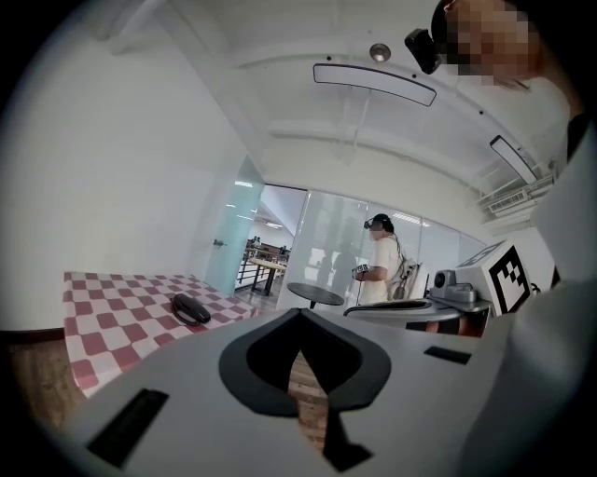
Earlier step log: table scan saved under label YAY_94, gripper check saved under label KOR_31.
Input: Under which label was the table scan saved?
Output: YAY_94
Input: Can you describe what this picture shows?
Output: A fisheye view from a gripper shows a white-walled room with a checkered table on the left, a glass partition with an open doorway, a person in a cap and light shirt standing near a round table, and part of another person at the upper right.
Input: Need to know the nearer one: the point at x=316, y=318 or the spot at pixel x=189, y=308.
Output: point at x=316, y=318
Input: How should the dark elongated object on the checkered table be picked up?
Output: Grip it gently across its narrow middle.
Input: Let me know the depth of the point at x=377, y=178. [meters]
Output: 2.31
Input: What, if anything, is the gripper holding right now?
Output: The gripper isn't holding anything.
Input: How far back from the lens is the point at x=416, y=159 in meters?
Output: 2.09
